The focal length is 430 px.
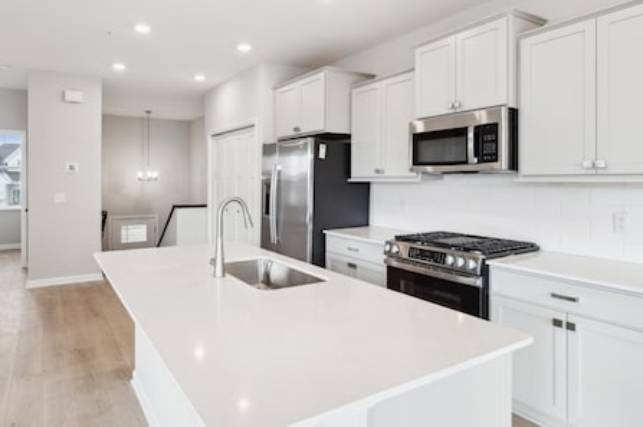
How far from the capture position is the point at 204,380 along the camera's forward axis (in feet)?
3.36

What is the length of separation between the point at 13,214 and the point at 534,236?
28.7 ft

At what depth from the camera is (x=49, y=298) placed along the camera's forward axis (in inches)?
181

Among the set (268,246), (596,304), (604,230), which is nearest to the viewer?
(596,304)

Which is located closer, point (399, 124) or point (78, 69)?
point (399, 124)

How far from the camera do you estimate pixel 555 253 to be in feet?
9.41

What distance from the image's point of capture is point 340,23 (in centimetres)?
358

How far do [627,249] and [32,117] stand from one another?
19.2 feet

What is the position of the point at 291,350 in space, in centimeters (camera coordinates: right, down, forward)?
(-9, 38, 123)

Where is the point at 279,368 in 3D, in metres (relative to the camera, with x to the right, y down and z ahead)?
(-0.11, 0.39, 1.11)

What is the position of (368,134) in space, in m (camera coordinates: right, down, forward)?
(0.40, -0.71, 3.86)

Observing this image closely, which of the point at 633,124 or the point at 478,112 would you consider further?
the point at 478,112

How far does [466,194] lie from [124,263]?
2.52m

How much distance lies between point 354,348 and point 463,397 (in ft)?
1.39

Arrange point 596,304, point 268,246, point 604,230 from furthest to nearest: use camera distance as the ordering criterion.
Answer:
point 268,246 → point 604,230 → point 596,304

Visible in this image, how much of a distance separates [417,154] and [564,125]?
39.4 inches

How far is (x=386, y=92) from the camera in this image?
3681 mm

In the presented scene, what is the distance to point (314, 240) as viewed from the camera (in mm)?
3860

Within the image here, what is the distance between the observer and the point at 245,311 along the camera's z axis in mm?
1562

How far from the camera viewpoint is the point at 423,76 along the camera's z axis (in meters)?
3.21

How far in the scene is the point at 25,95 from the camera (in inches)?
239

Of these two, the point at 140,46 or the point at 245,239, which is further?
the point at 245,239

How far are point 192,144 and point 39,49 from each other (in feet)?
15.2
